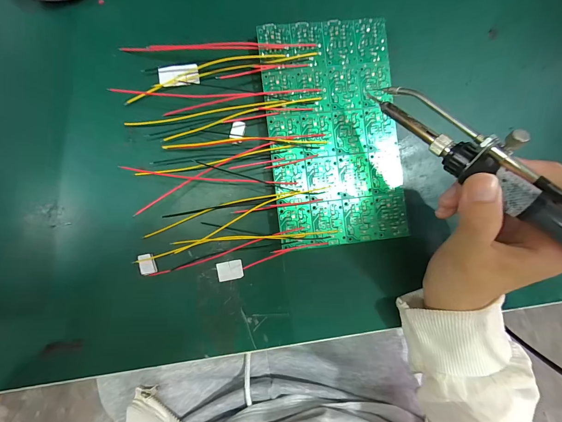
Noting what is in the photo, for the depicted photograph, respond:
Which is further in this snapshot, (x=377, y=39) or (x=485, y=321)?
(x=377, y=39)

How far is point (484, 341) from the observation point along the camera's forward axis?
19.7cm

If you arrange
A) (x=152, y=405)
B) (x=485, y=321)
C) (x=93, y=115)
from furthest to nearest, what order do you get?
1. (x=152, y=405)
2. (x=93, y=115)
3. (x=485, y=321)

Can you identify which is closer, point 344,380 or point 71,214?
point 71,214

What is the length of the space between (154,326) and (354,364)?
0.239 metres

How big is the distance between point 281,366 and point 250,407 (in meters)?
0.055

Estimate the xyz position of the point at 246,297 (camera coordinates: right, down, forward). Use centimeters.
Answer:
(-2.8, 7.0, 22.7)

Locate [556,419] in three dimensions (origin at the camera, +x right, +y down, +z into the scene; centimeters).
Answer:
(101.9, 77.2, 103.2)

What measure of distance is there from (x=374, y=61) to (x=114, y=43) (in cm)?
20.5

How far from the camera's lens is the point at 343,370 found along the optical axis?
1.106ft

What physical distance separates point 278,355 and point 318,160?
10.19 inches

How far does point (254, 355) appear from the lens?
35.0 centimetres

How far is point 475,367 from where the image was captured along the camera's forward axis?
20.0 centimetres

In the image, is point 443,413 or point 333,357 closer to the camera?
point 443,413

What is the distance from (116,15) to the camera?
224 millimetres

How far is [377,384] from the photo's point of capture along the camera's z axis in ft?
1.082

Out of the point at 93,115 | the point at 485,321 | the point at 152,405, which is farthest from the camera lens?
the point at 152,405

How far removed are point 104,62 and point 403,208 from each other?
26.0 cm

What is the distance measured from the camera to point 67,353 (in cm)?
21.4

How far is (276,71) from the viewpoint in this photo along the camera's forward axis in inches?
8.51

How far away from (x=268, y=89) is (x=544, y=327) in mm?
1303

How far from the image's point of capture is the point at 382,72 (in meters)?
0.223

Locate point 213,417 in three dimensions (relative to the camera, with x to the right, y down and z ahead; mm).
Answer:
(-77, 236, 320)
